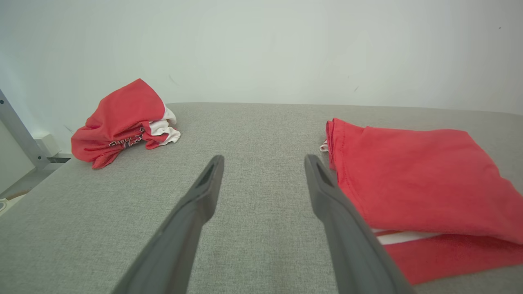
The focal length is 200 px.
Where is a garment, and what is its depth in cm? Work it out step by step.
Position in the image: (131, 119)
Edge pixels: (71, 140), (166, 107)
Apparent size = √((166 − 71)² + (140 − 107)²) = 101 px
Actual size ≈ 14.9 cm
Depth = focal length × actual size / apparent size = 200 × 14.9 / 101 = 29.5 cm
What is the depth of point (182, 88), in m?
0.636
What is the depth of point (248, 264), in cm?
17.7
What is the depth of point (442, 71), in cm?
57.8
